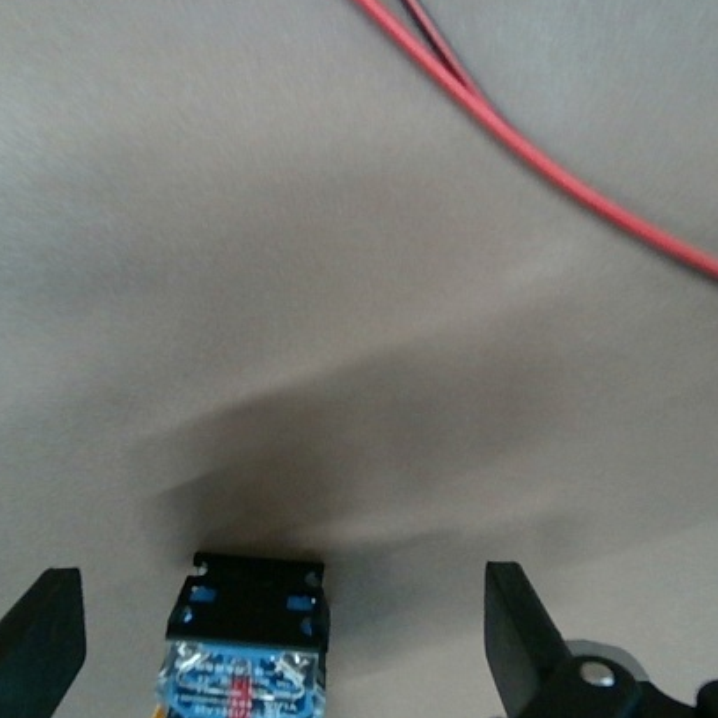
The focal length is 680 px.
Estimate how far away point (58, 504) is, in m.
0.162
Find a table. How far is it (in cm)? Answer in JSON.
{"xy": [113, 245], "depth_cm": 14.1}
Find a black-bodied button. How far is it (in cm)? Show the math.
Position in the image: (247, 643)
Opposite edges: (166, 642), (326, 651)
Size in the image = √((326 − 166)² + (651 − 642)²) = 160 px
Real size ≈ 3.4 cm
Depth = focal length × real size ÷ size in the image = 680 × 3.4 ÷ 160 = 14.4 cm
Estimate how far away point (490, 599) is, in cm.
14.2
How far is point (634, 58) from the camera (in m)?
0.126
